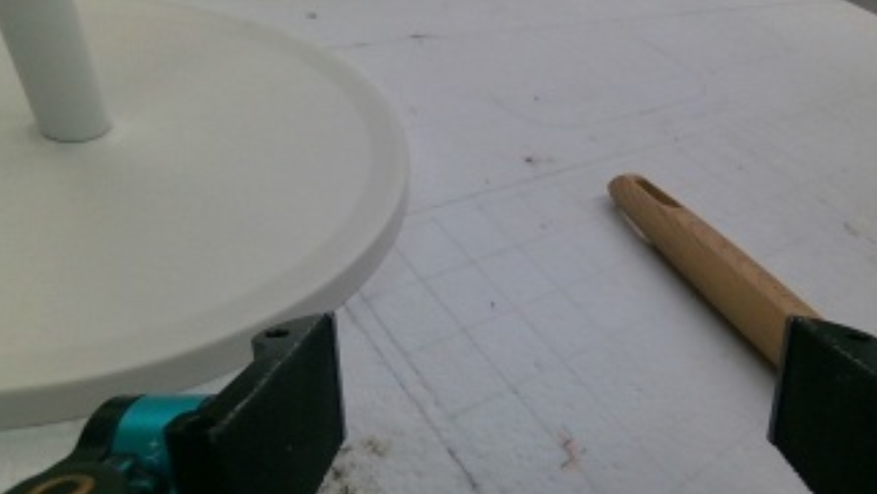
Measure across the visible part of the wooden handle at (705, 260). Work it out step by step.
Real size: about 1.9 cm
Edge pixels: (687, 280), (726, 239)
Apparent size = sqrt((726 - 687)^2 + (280 - 239)^2) = 57 px
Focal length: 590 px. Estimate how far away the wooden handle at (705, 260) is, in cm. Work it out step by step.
Depth = focal length * real size / apparent size = 590 * 1.9 / 57 = 19.7 cm
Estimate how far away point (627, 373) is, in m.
0.176
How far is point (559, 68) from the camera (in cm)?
31.9
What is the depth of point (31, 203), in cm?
16.1
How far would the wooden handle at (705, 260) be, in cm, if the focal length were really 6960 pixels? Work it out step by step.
Depth = focal length * real size / apparent size = 6960 * 1.9 / 57 = 232.0 cm
